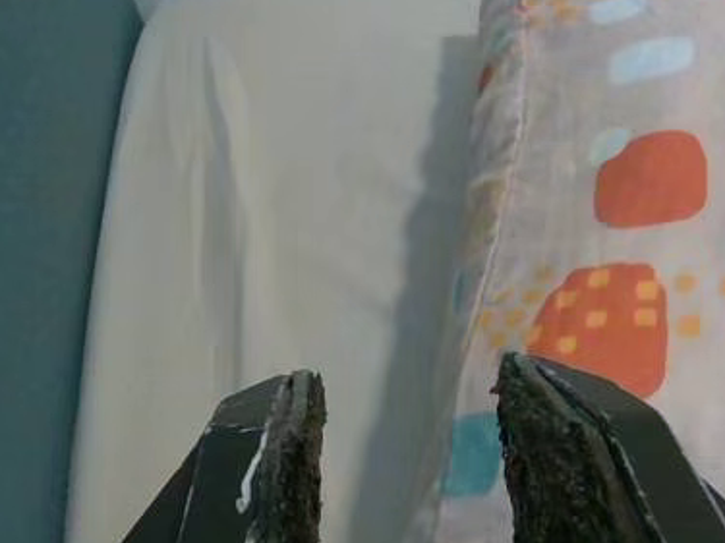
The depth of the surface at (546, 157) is 40.4 centimetres.
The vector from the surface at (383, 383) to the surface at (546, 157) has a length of 17.4 centimetres.
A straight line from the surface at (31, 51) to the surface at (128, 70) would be 25.5 centimetres long.
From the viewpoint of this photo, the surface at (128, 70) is 84.9 centimetres away.
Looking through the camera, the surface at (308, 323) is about 54.4 centimetres away.
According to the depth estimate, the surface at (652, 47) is 42.2 centimetres from the camera.
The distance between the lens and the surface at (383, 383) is 49.4 centimetres.
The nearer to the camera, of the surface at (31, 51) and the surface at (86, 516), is the surface at (86, 516).
